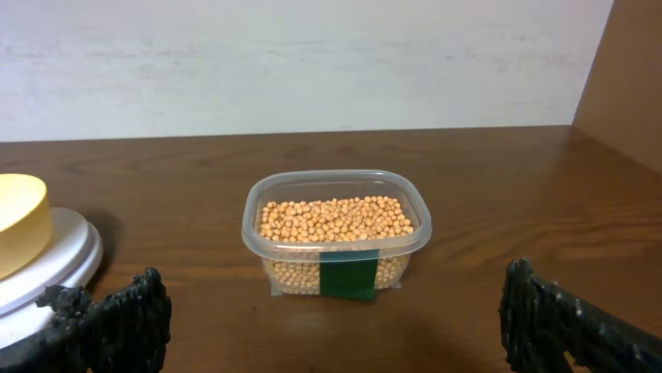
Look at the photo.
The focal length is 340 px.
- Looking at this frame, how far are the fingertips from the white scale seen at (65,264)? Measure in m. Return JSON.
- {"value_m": 0.294}
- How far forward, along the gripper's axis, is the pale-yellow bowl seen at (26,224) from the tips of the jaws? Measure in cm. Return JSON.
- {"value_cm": 15.4}
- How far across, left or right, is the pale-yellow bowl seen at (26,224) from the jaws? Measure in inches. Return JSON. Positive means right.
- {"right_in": -9.5}
